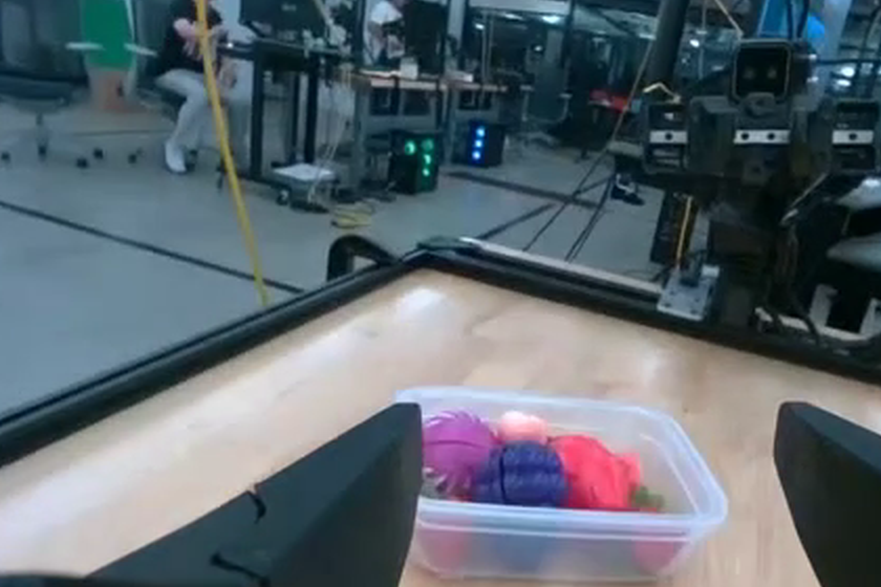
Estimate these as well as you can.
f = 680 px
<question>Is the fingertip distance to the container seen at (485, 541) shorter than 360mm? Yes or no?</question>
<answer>yes</answer>
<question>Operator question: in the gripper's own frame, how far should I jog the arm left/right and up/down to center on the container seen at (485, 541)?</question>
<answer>39mm left, 156mm down</answer>
